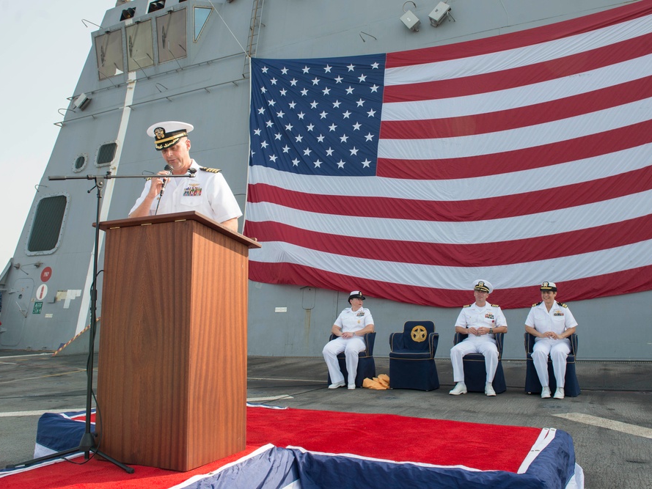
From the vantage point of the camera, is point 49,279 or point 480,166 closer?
point 480,166

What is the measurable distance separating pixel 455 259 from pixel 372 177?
66.2 inches

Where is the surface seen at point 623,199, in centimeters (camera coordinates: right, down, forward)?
(345, -53, 618)

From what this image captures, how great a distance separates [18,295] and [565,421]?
10.9m

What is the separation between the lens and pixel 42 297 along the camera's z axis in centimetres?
1051

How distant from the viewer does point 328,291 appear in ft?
25.7

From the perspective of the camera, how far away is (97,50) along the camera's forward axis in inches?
458

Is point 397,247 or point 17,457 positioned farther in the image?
point 397,247

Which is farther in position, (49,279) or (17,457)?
(49,279)

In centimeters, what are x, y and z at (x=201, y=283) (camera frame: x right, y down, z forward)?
(-43, 13, 183)

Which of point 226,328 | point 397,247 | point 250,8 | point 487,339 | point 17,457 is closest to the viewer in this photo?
point 226,328

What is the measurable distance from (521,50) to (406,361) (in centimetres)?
457

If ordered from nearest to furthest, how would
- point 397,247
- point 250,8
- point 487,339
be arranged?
point 487,339 → point 397,247 → point 250,8

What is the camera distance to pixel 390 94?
784 centimetres

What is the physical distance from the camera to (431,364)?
5.18 m

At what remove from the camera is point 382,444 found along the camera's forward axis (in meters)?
2.21

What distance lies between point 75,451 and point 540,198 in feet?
19.9

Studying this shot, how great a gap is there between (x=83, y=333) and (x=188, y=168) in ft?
28.0

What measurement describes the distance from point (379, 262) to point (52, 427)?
17.9ft

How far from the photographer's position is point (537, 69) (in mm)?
6976

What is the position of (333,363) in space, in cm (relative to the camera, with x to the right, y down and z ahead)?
(8, 123, 550)

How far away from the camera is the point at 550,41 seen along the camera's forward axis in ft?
22.9

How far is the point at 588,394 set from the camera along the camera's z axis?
4618 mm
